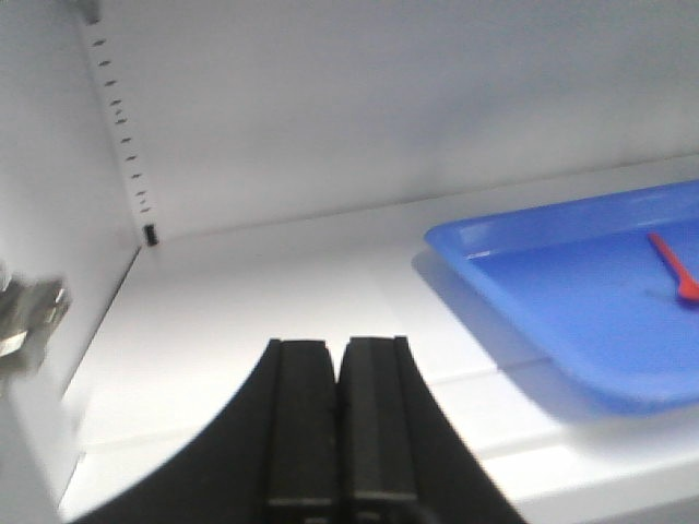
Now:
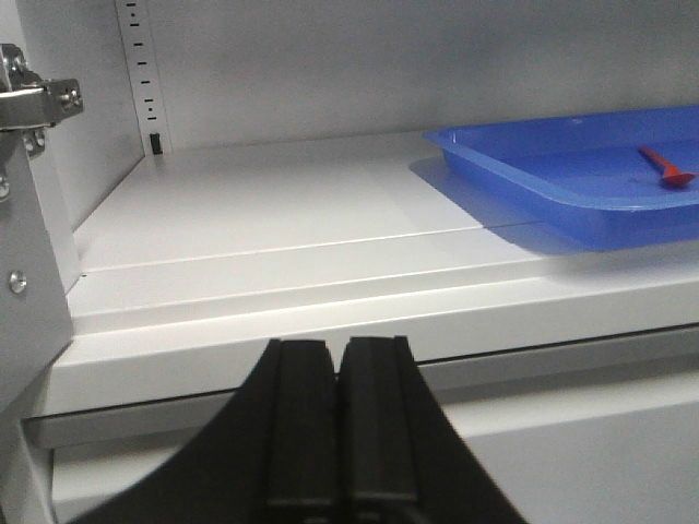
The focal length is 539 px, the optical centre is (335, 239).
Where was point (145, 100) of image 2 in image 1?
[137, 194]
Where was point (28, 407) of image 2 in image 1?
out of view
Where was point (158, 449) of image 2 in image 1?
out of view
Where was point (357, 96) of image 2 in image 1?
[353, 169]
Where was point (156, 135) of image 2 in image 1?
[151, 227]
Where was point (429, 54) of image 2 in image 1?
[424, 122]
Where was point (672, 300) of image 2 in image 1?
out of view
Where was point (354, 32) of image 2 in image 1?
[346, 107]
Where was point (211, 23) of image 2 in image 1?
[200, 111]
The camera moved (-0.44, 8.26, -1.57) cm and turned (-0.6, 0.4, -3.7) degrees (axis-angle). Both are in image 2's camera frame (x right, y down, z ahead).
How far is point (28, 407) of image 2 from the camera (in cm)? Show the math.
In image 1: out of view, so can't triangulate
Depth by eye: about 22.4 cm
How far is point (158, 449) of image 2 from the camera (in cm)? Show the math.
In image 1: out of view, so can't triangulate
Depth by eye: about 24.7 cm
